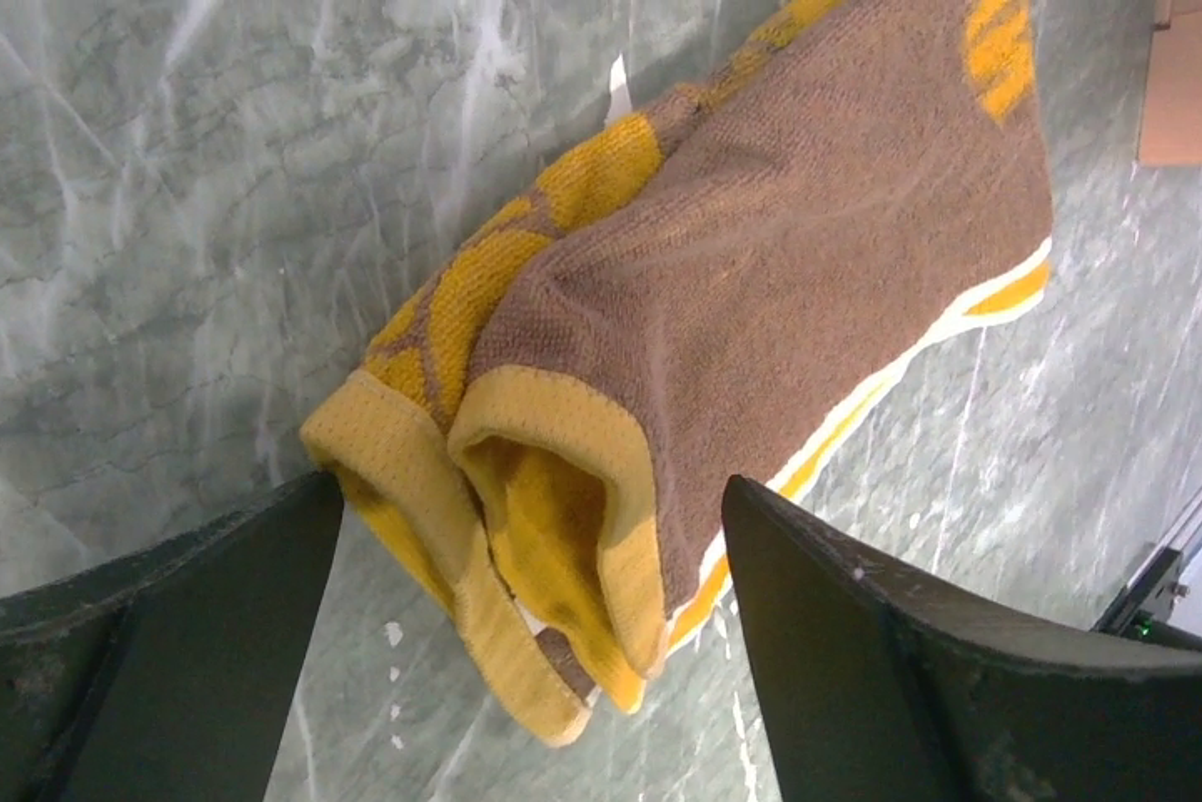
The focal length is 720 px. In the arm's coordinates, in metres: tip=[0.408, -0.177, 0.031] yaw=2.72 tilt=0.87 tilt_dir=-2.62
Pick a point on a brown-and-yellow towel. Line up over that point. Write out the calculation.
Brown-and-yellow towel: at (820, 263)
Where the gripper would land: (526, 490)
Gap right in the picture ≈ 0.102 m
Gap up in the picture ≈ 0.045 m
Picture right, in the arm's axes = (cos(yaw), sin(yaw)) = (cos(2.72), sin(2.72)) = (-0.912, 0.409)
Picture up, in the arm's axes = (-sin(yaw), cos(yaw)) = (-0.409, -0.912)
Move = gap right × picture right + gap up × picture up = 0.102 × (-0.912, 0.409) + 0.045 × (-0.409, -0.912) = (-0.111, 0.001) m
New position = tip + move = (0.408, -0.177) + (-0.111, 0.001) = (0.297, -0.176) m
Distance to move = √((-0.111)² + 0.001²) = 0.111 m
Already lined up (within 0.02 m)? 0.111 ≥ 0.02, so no
